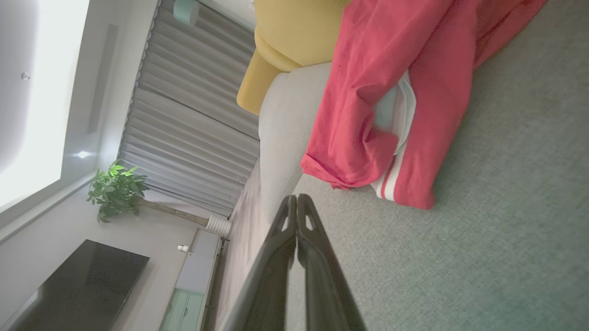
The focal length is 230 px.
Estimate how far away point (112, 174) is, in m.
3.101
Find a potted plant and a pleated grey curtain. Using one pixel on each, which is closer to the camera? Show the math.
Potted plant: at (117, 191), depth: about 303.5 cm
Pleated grey curtain: at (193, 115), depth: about 360.8 cm
Comparison: 303.5 < 360.8
Answer: potted plant
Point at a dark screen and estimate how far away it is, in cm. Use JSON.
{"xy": [78, 285], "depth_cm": 206.9}
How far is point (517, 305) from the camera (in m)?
0.105
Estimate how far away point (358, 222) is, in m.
0.222
